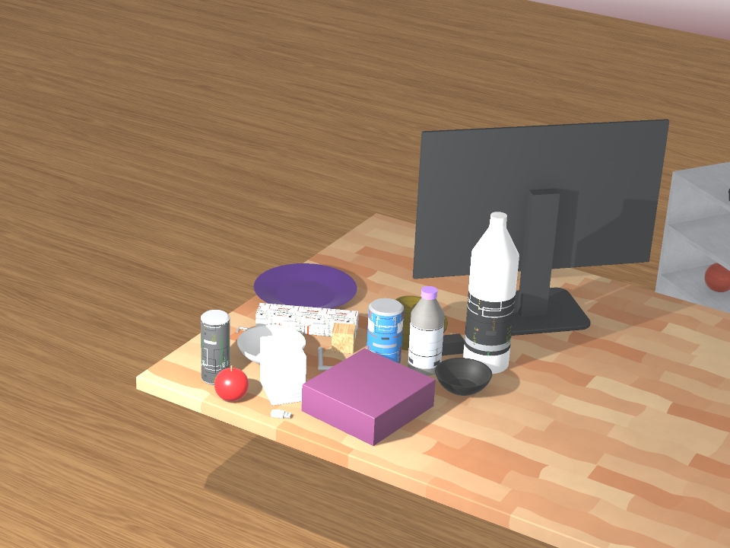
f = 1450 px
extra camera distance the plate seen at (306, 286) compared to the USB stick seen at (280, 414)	0.4 metres
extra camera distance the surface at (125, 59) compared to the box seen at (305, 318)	3.4 metres
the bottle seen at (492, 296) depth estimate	2.7 metres
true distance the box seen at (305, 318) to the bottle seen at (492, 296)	0.4 metres
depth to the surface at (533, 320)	2.9 metres
